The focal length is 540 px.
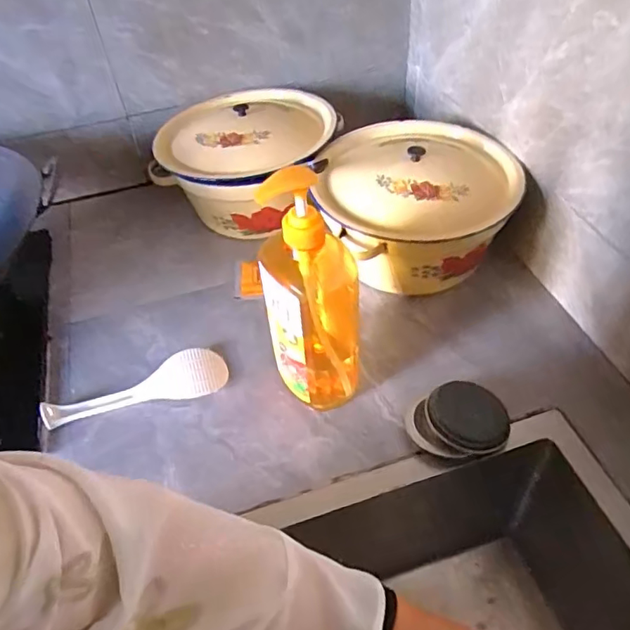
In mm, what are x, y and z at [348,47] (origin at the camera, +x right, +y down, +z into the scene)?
(51, -408, 822)

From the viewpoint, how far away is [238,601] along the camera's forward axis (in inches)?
11.14

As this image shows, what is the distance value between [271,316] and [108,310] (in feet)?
0.948

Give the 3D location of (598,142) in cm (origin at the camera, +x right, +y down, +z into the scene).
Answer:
(28.0, -17.1, 53.4)

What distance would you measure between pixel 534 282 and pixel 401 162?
0.803 feet

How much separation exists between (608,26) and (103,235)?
2.202 feet

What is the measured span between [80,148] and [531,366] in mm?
682

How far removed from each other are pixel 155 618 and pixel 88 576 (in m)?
0.047

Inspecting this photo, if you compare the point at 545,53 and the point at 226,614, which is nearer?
the point at 226,614

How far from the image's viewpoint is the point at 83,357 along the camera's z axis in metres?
0.651

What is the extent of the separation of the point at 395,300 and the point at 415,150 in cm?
18.3

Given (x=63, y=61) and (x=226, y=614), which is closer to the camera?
(x=226, y=614)

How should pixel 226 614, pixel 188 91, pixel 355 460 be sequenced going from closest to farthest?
pixel 226 614, pixel 355 460, pixel 188 91

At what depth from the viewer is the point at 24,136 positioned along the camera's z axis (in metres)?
0.741

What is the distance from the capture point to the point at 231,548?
29.3 cm

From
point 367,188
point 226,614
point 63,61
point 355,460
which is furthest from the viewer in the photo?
point 63,61

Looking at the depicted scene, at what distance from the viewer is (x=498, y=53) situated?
0.646m

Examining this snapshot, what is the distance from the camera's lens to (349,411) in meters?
0.578

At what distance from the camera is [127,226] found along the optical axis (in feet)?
2.660

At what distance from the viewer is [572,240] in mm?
608

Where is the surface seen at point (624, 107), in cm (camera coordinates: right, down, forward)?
(28.1, -18.8, 48.9)

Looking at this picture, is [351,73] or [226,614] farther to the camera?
[351,73]

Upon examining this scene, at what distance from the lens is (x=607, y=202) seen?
0.549 meters
